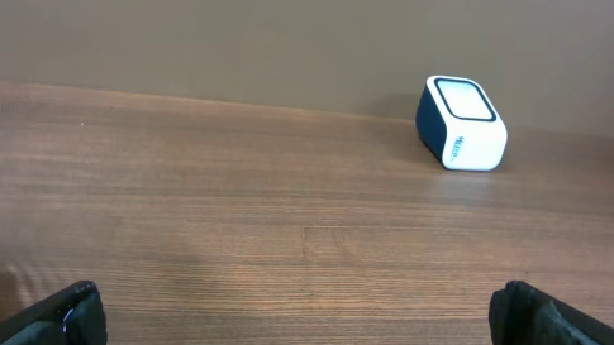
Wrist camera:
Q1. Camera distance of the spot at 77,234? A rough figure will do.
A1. About 34 cm.

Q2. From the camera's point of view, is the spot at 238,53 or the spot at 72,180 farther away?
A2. I'd go with the spot at 238,53.

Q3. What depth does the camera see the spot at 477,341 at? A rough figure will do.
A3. Approximately 31 cm.

